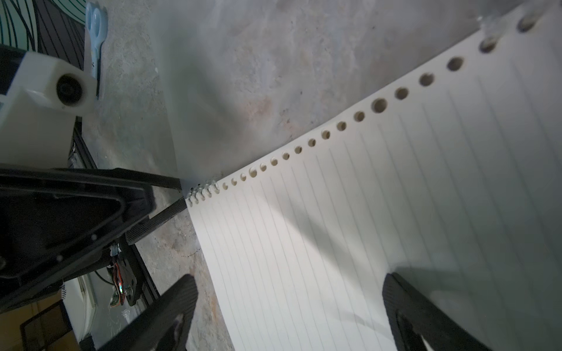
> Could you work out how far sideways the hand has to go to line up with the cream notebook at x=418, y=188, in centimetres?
right: 6.0 centimetres
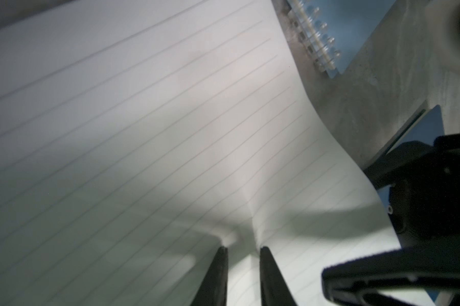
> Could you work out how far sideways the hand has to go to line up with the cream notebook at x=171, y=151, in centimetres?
left: 3.4 centimetres
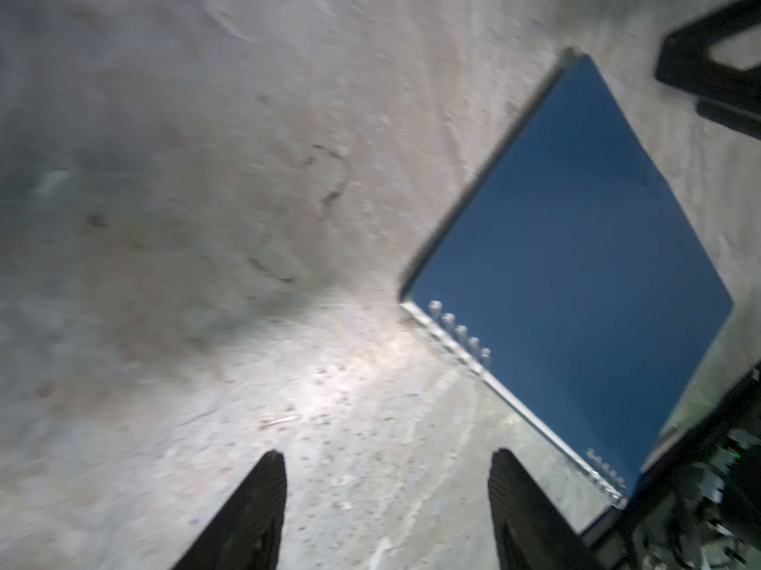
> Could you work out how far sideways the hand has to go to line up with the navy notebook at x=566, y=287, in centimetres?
right: 10.3 centimetres
